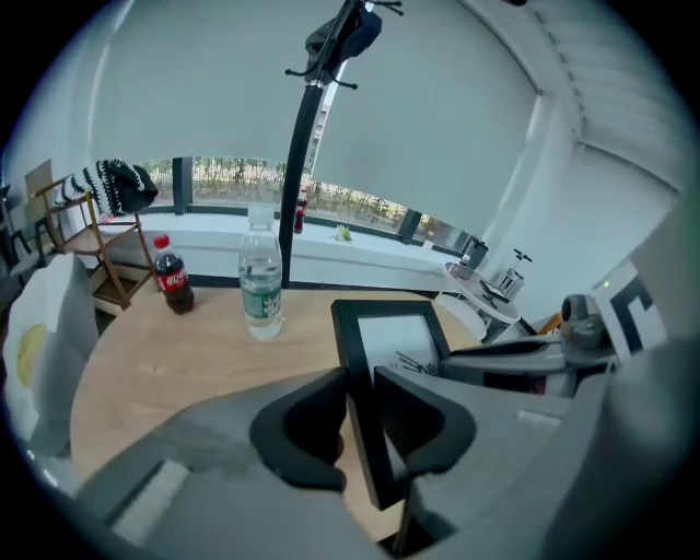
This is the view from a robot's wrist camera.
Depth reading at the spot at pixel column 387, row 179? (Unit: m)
0.903 m
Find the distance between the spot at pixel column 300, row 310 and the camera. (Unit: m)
0.355 m
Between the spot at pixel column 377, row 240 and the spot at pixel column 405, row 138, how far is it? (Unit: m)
0.683 m
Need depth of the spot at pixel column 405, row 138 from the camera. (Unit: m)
0.757 m
